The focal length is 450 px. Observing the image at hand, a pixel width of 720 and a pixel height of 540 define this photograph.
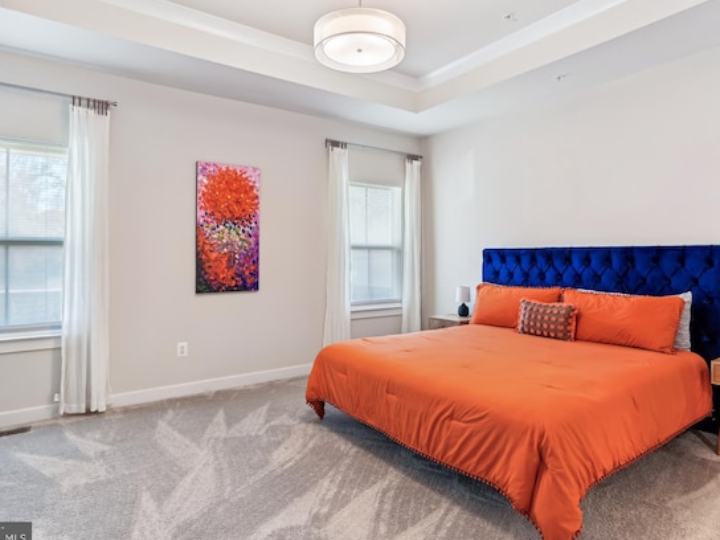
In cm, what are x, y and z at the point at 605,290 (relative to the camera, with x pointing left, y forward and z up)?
(-205, 370, -17)

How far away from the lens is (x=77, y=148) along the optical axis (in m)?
3.45

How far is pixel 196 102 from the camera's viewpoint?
158 inches

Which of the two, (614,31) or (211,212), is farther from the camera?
(211,212)

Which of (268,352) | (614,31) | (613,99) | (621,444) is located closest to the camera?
(621,444)

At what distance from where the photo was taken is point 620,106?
3683 mm

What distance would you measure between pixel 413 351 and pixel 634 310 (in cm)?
160

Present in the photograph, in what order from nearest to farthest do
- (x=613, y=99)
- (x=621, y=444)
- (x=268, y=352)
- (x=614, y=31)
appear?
(x=621, y=444)
(x=614, y=31)
(x=613, y=99)
(x=268, y=352)

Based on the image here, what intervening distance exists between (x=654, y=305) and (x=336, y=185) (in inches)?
122

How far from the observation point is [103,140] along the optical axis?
355 cm

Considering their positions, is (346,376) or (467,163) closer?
(346,376)

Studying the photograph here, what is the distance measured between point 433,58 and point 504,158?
4.20 ft

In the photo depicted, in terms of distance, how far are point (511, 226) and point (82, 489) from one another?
409cm

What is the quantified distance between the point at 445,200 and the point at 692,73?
2574 mm

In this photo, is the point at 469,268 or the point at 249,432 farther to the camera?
the point at 469,268

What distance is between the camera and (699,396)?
2.82m

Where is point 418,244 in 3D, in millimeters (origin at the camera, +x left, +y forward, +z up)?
(-721, 5434, 315)

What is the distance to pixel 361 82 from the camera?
163 inches

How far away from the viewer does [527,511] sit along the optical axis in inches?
72.4

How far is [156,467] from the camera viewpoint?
2624 millimetres

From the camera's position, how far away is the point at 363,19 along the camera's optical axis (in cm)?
229

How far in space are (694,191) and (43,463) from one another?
4742 millimetres

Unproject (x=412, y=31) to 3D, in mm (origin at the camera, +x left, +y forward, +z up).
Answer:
(-416, 3534, 1896)
